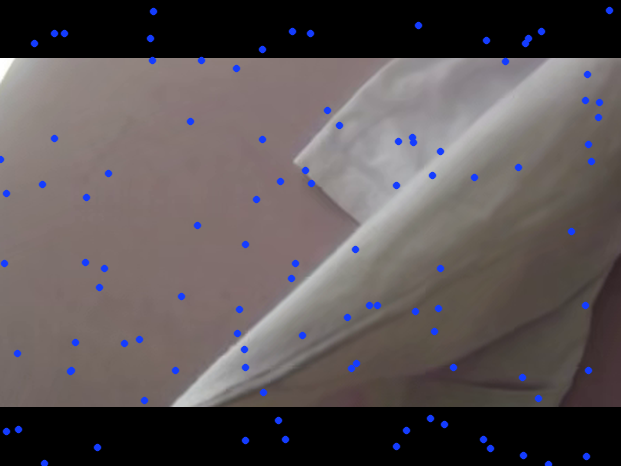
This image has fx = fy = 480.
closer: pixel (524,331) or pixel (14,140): Pixel (524,331).
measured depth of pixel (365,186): 0.257 m.
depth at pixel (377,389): 0.235 m.
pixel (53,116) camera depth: 0.306 m.
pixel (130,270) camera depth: 0.276 m.
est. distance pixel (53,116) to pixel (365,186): 0.225 m.
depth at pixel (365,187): 0.258 m.
